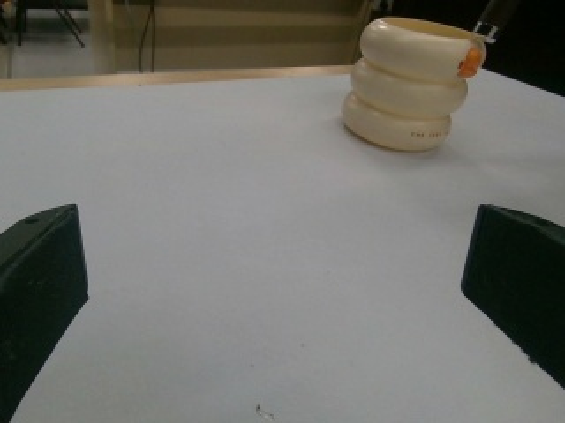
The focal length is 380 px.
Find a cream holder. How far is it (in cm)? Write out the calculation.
Pixel: (414, 67)
Opposite edges: (354, 69), (463, 98)
Span in pixels = √((463 - 354)² + (98 - 69)²) = 113 px
True span ≈ 9.5 cm
Distance = focal length · true span / span in pixels = 380 · 9.5 / 113 = 31.9 cm
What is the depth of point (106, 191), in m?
0.256
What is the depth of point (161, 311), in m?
0.183
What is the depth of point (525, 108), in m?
0.500
